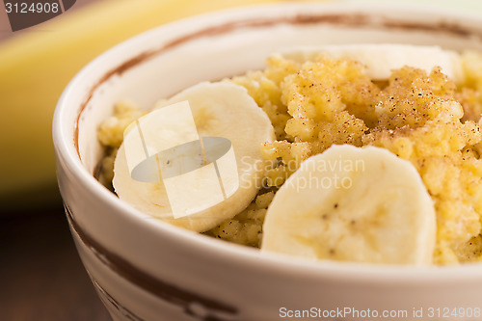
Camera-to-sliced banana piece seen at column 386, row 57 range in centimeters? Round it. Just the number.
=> 15
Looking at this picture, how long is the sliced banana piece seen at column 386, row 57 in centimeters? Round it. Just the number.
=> 3
